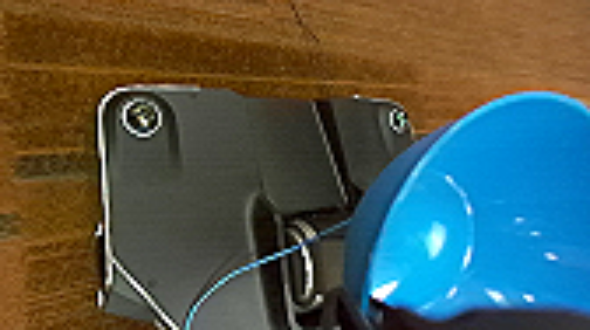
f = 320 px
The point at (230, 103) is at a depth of 54.5 cm.
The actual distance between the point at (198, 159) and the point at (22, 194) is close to 36.6 cm.
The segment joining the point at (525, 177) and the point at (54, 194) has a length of 73.0 cm.
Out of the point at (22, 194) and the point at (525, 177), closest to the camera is the point at (525, 177).
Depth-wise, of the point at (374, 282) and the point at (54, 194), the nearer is the point at (374, 282).
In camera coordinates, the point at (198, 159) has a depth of 48.9 cm.
